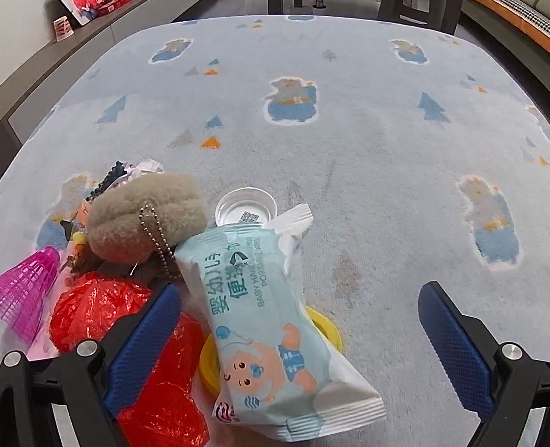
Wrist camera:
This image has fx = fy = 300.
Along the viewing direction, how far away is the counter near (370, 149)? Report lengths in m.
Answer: About 0.238 m.
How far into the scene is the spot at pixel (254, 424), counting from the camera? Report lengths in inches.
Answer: About 4.0 in.
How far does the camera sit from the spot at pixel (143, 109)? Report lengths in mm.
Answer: About 290 mm.
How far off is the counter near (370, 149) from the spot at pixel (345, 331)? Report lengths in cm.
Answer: About 15.2 cm.
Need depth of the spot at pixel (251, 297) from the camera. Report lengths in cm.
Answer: About 11.7 cm.
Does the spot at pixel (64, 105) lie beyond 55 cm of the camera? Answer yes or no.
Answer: No.
